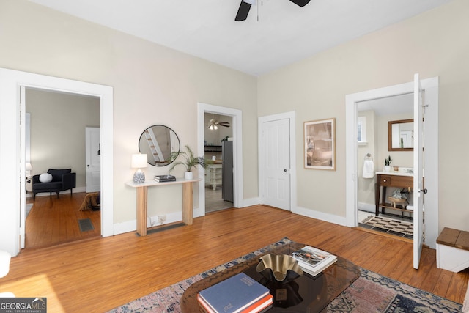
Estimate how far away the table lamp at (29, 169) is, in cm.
587.1
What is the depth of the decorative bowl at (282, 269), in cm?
165.2
